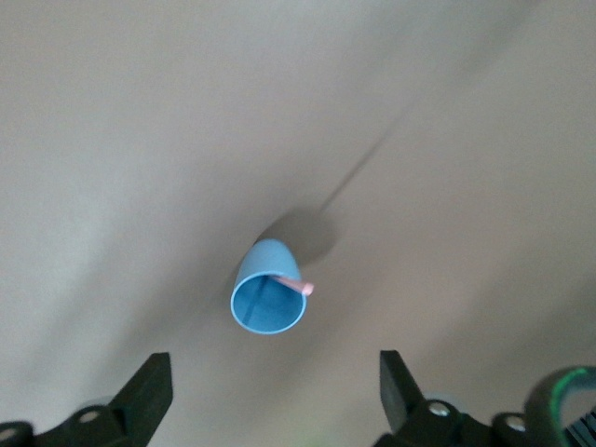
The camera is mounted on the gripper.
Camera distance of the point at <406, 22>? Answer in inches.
14.6 in
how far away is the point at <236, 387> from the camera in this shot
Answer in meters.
0.546 m
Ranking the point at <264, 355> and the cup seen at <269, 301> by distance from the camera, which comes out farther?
The point at <264, 355>
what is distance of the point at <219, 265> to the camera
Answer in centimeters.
46.3 cm
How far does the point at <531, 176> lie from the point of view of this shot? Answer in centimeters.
44.9 cm
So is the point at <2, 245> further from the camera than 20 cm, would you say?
Yep
